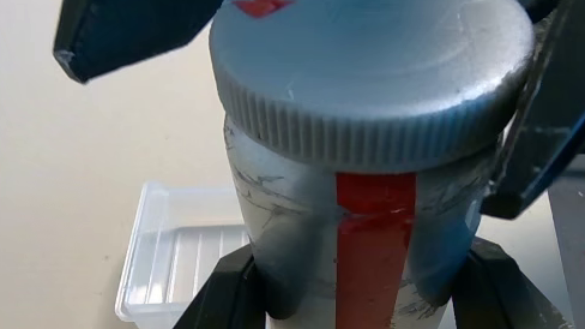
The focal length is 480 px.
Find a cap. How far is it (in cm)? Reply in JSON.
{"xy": [368, 63], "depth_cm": 6.6}
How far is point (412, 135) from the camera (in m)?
0.062
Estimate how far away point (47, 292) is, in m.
0.259
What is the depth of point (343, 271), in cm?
8.6
